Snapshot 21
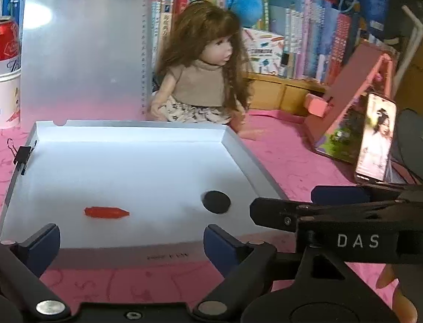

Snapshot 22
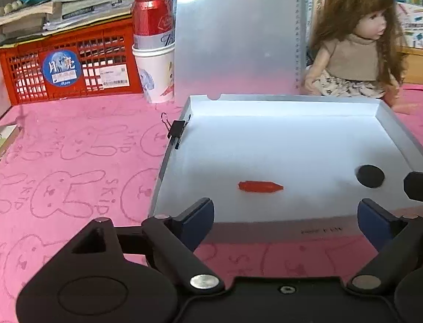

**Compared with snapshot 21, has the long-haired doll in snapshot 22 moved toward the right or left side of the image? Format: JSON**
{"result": "right"}

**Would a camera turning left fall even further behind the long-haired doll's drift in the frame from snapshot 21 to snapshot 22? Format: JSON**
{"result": "yes"}

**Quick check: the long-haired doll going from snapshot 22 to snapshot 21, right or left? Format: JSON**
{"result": "left"}

